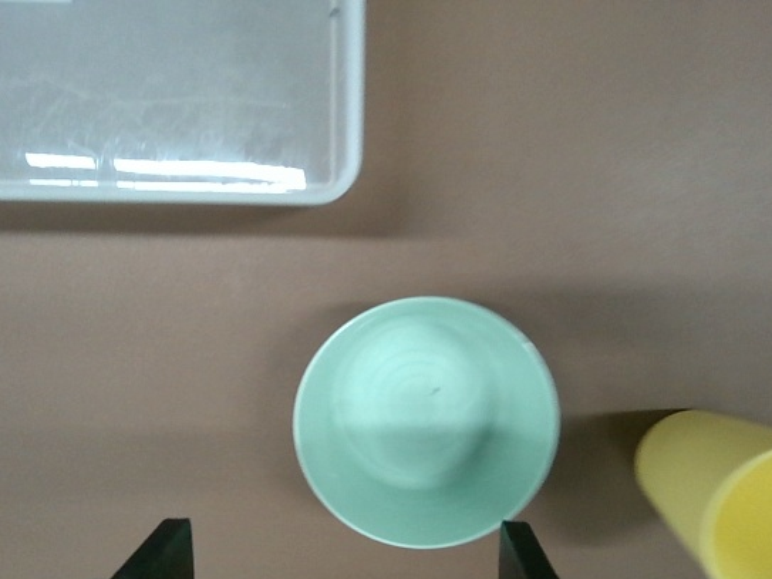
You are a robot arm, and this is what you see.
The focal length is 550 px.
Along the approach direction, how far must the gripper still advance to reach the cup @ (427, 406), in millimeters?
134 millimeters ahead.
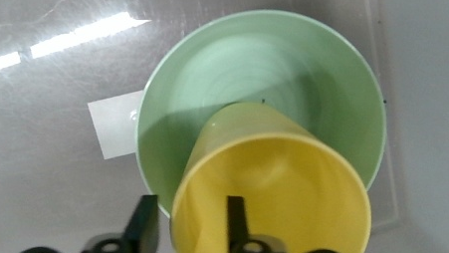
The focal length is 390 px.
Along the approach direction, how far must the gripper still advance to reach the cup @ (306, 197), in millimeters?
35 millimeters ahead.
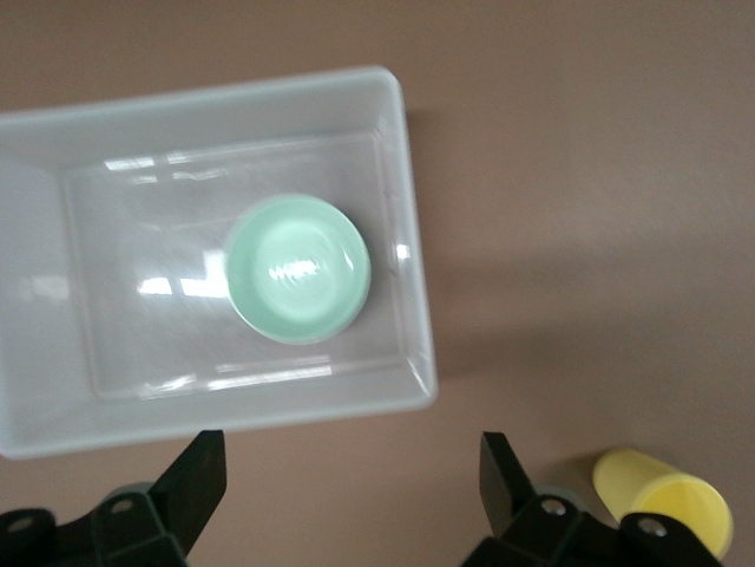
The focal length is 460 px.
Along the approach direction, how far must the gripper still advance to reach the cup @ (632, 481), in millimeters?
196 millimeters ahead.
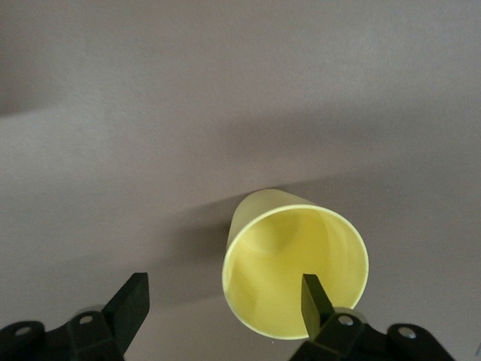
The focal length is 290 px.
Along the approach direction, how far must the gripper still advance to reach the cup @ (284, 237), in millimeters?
67 millimeters ahead.
